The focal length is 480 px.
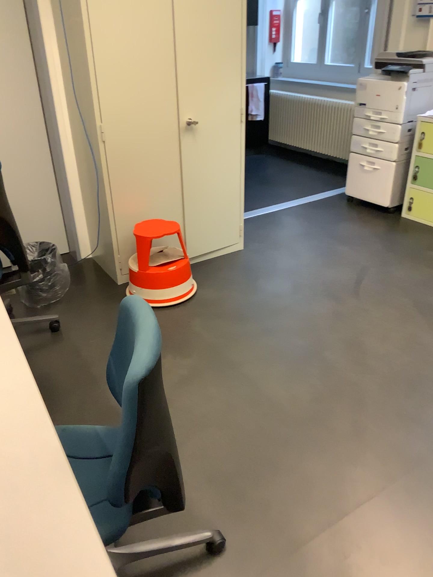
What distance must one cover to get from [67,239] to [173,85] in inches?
54.6

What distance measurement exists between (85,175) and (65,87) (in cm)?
53

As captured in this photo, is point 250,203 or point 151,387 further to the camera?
point 250,203

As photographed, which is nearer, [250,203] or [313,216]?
[313,216]

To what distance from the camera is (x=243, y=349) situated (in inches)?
96.7

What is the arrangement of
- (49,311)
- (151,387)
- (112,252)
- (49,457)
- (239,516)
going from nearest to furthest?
(49,457), (151,387), (239,516), (49,311), (112,252)

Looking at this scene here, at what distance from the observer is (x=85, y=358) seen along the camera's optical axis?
7.87ft

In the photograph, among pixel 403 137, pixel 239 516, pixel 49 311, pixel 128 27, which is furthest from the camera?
pixel 403 137

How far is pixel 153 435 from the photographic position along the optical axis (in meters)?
1.14

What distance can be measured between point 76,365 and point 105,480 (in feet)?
4.49

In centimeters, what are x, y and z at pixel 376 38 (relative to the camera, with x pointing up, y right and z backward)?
(203, 134, -398)

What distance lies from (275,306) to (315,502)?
1326mm

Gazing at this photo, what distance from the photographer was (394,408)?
205 cm

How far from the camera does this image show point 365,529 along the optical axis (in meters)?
1.57

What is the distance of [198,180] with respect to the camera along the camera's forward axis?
3.12 m

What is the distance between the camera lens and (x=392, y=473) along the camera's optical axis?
1.76m

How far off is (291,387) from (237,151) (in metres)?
1.74

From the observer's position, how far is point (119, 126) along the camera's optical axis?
2684 millimetres

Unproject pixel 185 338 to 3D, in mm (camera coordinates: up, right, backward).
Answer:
(-299, -164, -2562)

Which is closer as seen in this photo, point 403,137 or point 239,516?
point 239,516

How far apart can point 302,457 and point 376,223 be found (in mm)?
2628

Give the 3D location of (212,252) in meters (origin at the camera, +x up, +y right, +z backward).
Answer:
(0.21, -0.03, -3.41)

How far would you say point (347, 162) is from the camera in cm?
430
